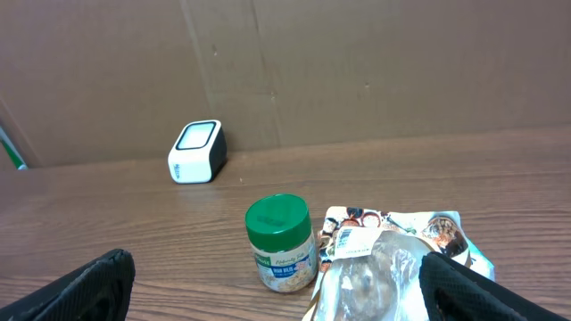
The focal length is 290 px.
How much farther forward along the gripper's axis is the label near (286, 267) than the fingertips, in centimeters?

14.2cm

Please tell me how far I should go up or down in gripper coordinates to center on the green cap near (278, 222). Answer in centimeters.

down by 9.9cm

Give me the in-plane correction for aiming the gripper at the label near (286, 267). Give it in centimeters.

right by 0.3cm; down by 14.4cm

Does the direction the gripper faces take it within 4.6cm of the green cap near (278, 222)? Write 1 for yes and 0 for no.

0

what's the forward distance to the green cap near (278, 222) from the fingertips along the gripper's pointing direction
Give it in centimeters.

15.6cm

